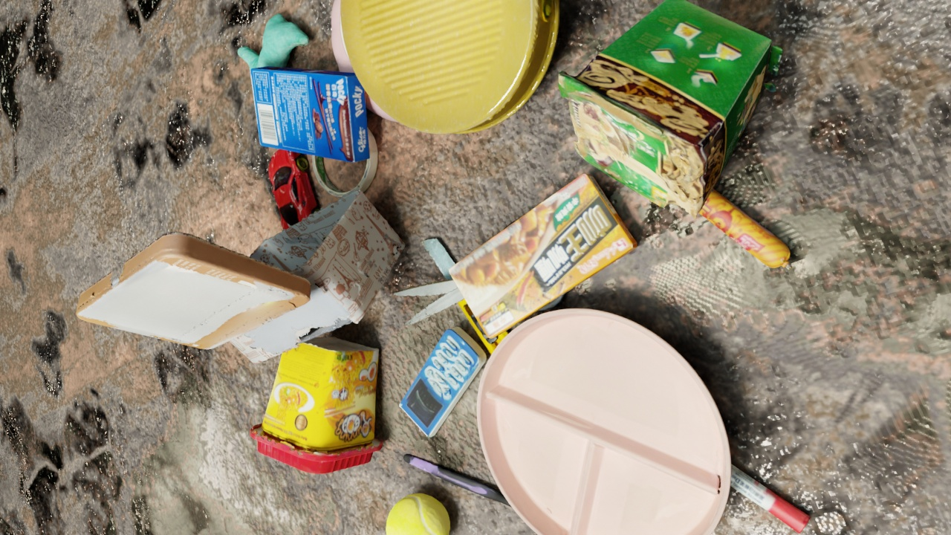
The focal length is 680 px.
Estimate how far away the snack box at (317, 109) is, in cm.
71.1
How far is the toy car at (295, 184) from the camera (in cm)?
77.1
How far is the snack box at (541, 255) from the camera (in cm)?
59.4
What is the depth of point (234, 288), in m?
0.577
